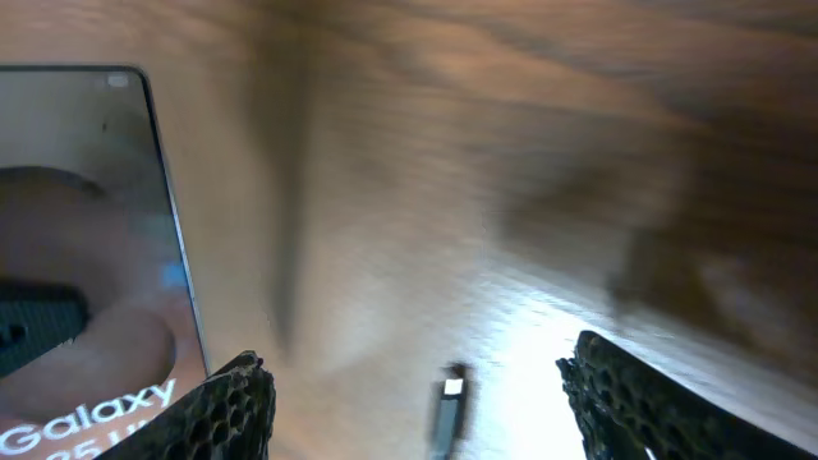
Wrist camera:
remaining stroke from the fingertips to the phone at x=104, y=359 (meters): 0.046
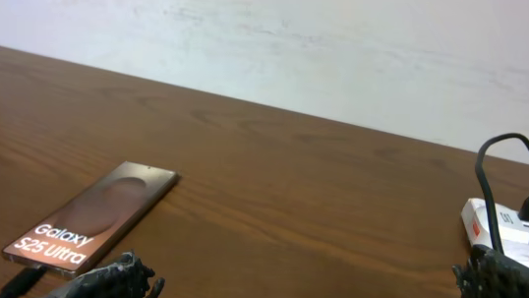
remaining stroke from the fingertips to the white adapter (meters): 0.167
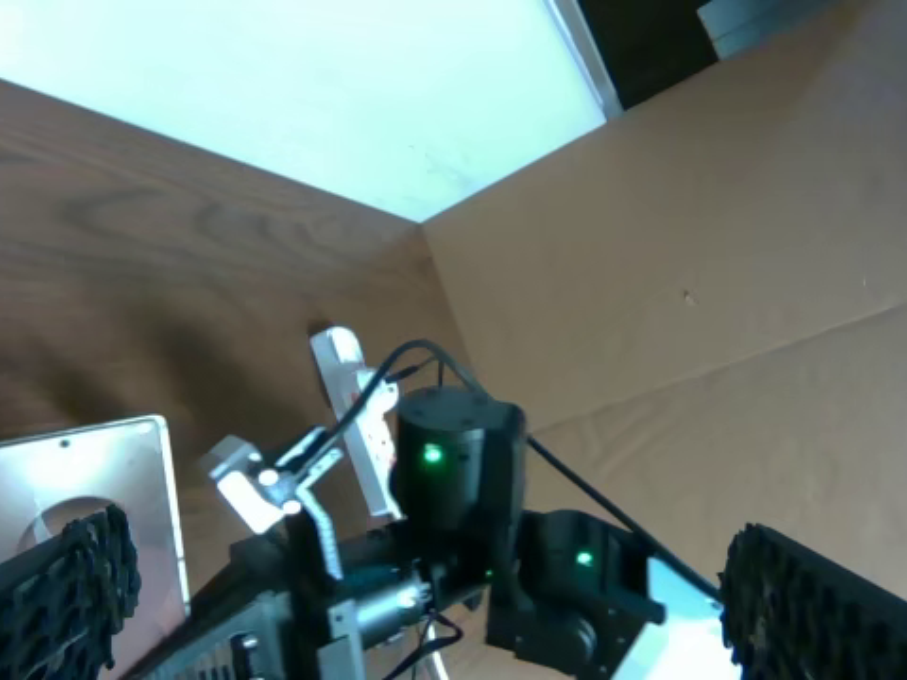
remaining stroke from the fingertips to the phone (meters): 0.114
